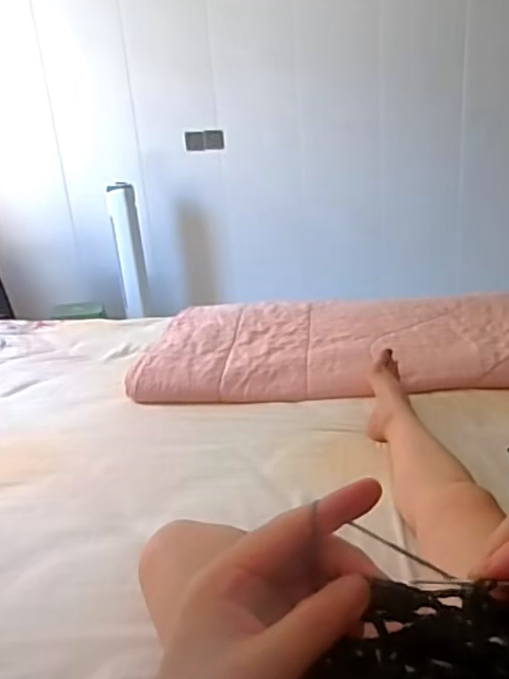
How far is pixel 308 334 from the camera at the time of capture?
4.722 ft

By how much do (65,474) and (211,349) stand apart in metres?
0.428

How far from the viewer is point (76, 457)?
1.127 meters

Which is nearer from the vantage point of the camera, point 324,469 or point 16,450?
point 324,469

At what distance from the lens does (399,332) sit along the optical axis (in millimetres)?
1392

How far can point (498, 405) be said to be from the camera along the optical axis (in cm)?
112.1

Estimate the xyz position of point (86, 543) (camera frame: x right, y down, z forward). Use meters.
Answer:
(-0.225, 0.286, 0.892)

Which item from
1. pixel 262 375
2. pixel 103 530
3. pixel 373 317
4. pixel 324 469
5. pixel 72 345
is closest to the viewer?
pixel 103 530

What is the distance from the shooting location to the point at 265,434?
113.6cm

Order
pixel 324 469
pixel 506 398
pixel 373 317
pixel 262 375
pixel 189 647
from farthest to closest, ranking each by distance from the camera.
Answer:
1. pixel 373 317
2. pixel 262 375
3. pixel 506 398
4. pixel 324 469
5. pixel 189 647

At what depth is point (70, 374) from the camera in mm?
1471

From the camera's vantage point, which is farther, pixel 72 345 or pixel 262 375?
pixel 72 345

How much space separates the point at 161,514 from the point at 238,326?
2.096ft

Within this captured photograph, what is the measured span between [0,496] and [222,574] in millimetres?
897

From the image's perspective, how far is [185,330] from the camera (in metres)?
1.494

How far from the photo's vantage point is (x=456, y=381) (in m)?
1.196

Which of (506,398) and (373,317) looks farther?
(373,317)

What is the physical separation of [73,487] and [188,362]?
0.382 meters

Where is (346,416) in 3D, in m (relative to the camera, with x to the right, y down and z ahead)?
(0.176, 0.148, 1.147)

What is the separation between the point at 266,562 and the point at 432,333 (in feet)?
3.928

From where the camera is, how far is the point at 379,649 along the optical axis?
226 mm

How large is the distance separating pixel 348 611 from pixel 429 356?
42.77 inches

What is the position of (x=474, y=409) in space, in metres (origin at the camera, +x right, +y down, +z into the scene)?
(0.412, 0.135, 1.111)
